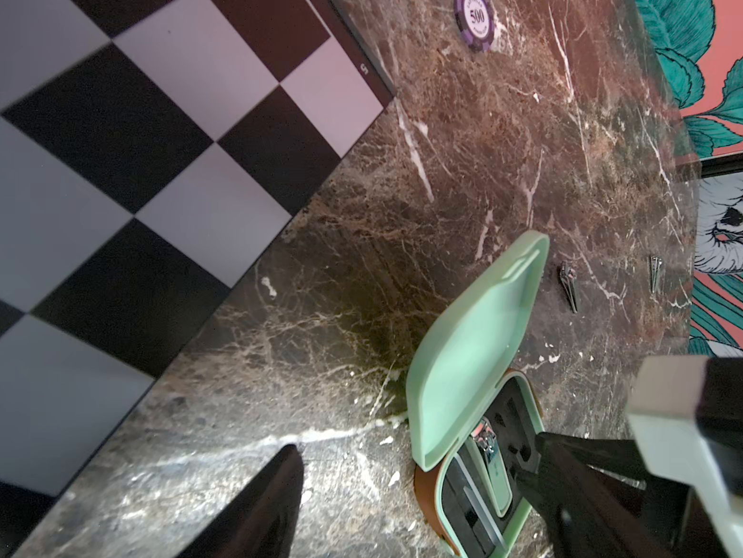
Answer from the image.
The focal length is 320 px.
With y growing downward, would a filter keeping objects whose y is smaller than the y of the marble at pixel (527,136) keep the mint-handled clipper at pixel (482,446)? no
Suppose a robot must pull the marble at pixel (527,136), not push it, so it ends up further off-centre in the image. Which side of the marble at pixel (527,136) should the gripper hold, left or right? right
